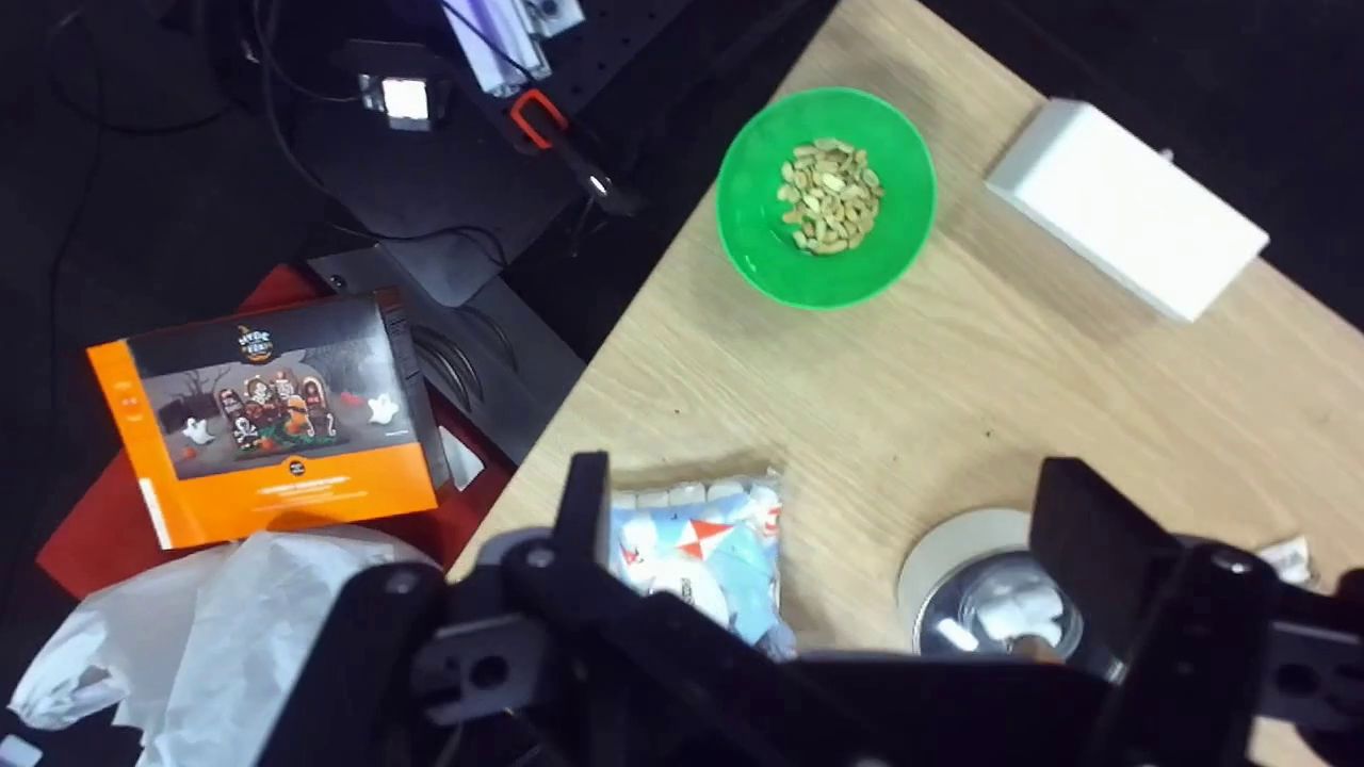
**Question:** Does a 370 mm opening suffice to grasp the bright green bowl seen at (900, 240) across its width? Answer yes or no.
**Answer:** Yes.

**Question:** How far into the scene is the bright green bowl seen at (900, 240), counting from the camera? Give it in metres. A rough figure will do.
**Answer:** 0.59 m.

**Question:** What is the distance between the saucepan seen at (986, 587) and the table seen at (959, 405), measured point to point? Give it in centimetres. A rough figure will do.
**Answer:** 15 cm.

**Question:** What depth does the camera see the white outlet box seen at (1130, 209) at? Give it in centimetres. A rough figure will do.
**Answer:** 56 cm.

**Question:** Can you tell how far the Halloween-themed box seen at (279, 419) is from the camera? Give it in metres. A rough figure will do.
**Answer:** 0.87 m.

